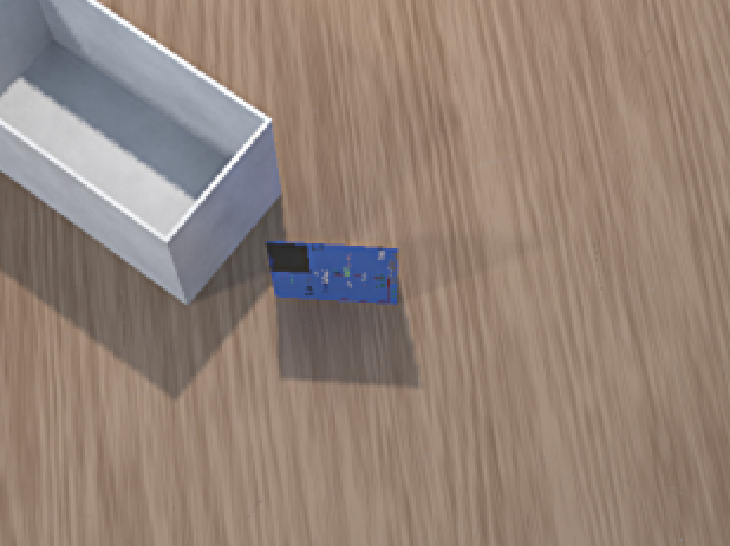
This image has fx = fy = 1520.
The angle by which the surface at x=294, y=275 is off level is 90 deg.
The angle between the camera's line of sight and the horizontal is 68 deg.
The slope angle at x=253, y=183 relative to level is 90 deg.
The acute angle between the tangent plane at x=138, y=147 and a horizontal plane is 0 deg.
